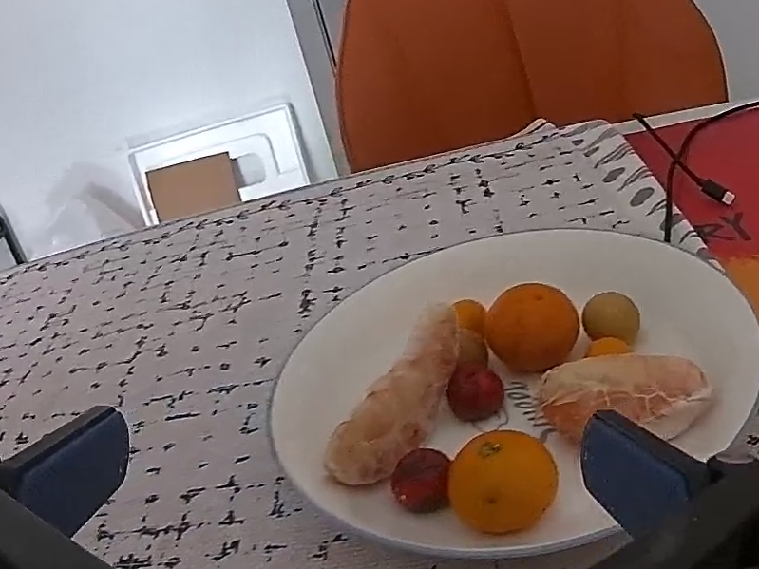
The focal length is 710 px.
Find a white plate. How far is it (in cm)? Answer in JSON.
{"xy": [697, 317], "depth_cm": 27.9}
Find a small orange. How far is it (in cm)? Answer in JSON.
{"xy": [502, 480], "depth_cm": 22.6}
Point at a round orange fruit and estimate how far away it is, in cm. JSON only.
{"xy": [533, 321], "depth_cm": 30.2}
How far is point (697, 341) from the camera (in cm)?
27.3
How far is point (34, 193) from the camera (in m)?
1.925
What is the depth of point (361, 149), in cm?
76.8
